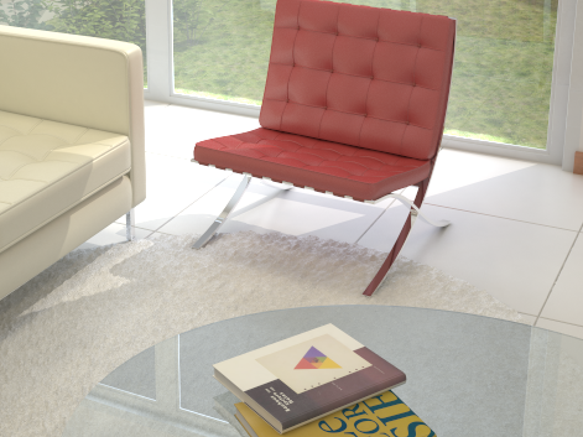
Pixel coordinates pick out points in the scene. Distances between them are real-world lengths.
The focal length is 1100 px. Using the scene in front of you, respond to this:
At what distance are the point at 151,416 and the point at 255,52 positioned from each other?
3095mm

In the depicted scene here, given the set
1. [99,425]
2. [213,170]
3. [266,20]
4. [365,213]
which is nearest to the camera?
[99,425]

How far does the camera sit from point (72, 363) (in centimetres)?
323

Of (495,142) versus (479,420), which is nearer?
(479,420)

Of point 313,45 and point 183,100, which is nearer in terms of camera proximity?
point 313,45

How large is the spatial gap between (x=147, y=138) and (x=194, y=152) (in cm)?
126

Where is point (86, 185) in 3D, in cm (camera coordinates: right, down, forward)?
(-67, -11, 353)

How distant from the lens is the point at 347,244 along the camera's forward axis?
4.00 metres

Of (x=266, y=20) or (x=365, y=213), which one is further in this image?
(x=266, y=20)

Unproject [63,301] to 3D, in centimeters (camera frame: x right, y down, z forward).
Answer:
(-74, 27, 356)

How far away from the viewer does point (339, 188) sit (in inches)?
140

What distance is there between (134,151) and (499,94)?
176cm

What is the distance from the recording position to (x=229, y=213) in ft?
13.4

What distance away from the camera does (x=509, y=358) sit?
257 centimetres

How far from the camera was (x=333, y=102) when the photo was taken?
13.2 feet

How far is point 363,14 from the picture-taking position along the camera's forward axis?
394cm

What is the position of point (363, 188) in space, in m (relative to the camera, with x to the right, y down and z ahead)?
(0.23, -0.10, 3.51)

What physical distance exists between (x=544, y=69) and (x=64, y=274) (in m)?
2.20

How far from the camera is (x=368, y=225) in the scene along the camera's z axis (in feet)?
13.7

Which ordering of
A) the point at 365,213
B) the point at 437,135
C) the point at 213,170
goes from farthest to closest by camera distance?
the point at 213,170 → the point at 365,213 → the point at 437,135

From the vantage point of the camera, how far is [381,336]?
264 centimetres

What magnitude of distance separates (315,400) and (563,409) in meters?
0.52

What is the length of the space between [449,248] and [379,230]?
274 millimetres
